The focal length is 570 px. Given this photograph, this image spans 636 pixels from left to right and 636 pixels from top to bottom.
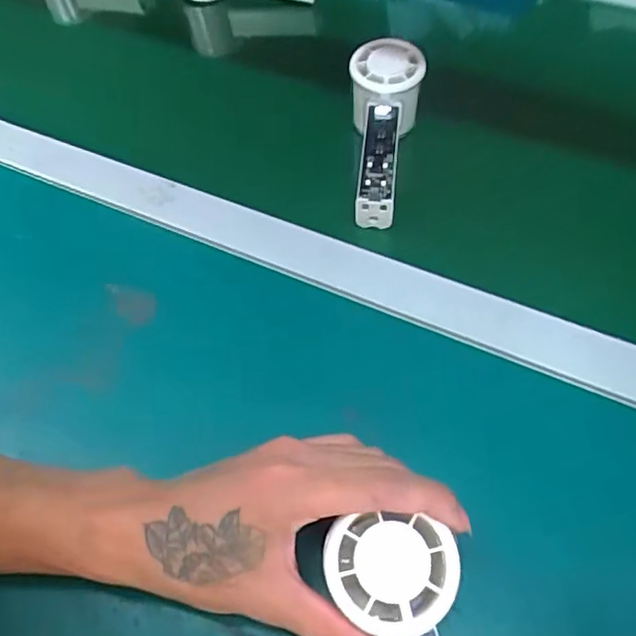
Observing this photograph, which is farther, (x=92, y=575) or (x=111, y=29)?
(x=111, y=29)

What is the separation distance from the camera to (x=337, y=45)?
0.587 meters

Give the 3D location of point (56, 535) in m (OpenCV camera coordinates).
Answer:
(-0.118, 0.098, 0.259)

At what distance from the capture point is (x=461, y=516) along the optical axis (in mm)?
248

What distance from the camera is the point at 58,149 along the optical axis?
1.591 ft

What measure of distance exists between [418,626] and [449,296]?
213 mm

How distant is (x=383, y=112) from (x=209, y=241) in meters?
0.165

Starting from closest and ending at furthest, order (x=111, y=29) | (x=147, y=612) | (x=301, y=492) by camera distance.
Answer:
(x=301, y=492), (x=147, y=612), (x=111, y=29)

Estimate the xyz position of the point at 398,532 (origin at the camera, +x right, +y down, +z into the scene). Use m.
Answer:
(0.035, 0.093, 0.247)

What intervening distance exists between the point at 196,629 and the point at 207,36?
0.608 meters

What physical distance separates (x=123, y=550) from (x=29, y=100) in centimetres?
110.5

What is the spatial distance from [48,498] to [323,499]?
0.427 ft

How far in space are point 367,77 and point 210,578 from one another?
1.171 ft

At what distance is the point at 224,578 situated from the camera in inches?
9.68

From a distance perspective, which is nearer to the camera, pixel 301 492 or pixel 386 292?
pixel 301 492

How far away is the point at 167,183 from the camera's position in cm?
44.8

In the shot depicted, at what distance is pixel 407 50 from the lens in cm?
44.0

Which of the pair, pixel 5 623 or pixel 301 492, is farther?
pixel 5 623

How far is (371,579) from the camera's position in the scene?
0.788ft

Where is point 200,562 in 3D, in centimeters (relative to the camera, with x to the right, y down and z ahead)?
(-5.1, 10.5, 24.5)

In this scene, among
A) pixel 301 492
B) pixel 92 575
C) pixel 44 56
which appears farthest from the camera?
pixel 44 56

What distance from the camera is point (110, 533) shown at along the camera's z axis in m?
0.258

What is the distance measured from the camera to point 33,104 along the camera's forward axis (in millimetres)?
1083
